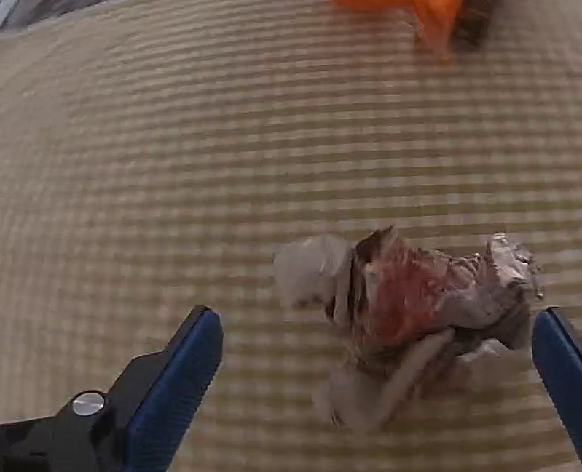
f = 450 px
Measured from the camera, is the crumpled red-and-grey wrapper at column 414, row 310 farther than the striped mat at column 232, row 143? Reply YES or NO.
NO
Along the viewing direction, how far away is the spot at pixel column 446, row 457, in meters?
0.152 meters
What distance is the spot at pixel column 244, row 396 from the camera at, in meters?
0.180 meters
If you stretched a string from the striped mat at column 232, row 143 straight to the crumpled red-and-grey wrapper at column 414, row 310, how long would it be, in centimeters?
14.0 centimeters
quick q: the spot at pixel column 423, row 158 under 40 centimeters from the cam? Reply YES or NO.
YES
